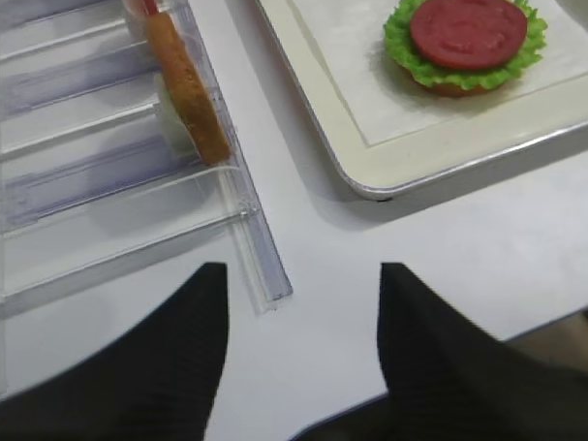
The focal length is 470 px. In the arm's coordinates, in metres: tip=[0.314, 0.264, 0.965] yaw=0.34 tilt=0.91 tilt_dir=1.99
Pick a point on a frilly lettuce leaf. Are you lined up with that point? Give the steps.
Frilly lettuce leaf: pixel (424, 72)
Where the gripper would land, going straight down: (331, 387)
Offset right in the image ≈ 0.077 m
Offset up in the image ≈ 0.208 m
Image right, in the arm's axes = (cos(yaw), sin(yaw)) = (cos(0.34), sin(0.34)) = (0.943, 0.333)
Image up, in the arm's axes = (-sin(yaw), cos(yaw)) = (-0.333, 0.943)
Move = offset right * image right + offset up * image up = 0.077 * (0.943, 0.333) + 0.208 * (-0.333, 0.943) = (0.003, 0.222) m
Target = tip + move = (0.314, 0.264) + (0.003, 0.222) = (0.317, 0.486) m
Distance to move = sqrt(0.003^2 + 0.222^2) = 0.222 m
Lined up (within 0.02 m)? 0.222 >= 0.02, so no
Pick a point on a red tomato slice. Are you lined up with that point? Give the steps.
Red tomato slice: pixel (463, 29)
Where the gripper would land, going straight down: (331, 387)
Offset right in the image ≈ 0.108 m
Offset up in the image ≈ 0.240 m
Image right, in the arm's axes = (cos(yaw), sin(yaw)) = (cos(0.34), sin(0.34)) = (0.943, 0.333)
Image up, in the arm's axes = (-sin(yaw), cos(yaw)) = (-0.333, 0.943)
Move = offset right * image right + offset up * image up = 0.108 * (0.943, 0.333) + 0.240 * (-0.333, 0.943) = (0.022, 0.262) m
Target = tip + move = (0.314, 0.264) + (0.022, 0.262) = (0.336, 0.526) m
Distance to move = sqrt(0.022^2 + 0.262^2) = 0.263 m
Lined up (within 0.02 m)? 0.263 >= 0.02, so no
